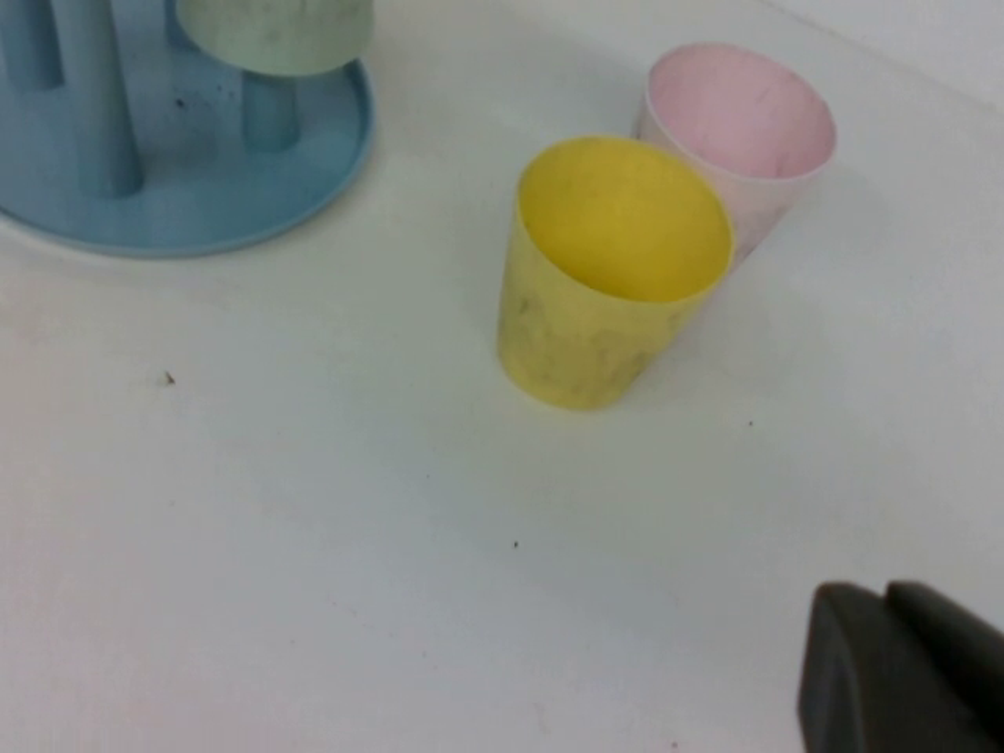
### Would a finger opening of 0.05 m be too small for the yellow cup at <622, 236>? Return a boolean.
true

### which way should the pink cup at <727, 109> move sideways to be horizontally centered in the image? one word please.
left

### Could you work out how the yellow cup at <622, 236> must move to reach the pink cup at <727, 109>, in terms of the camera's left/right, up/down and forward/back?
right by 0.047 m, up by 0.057 m, forward by 0.031 m

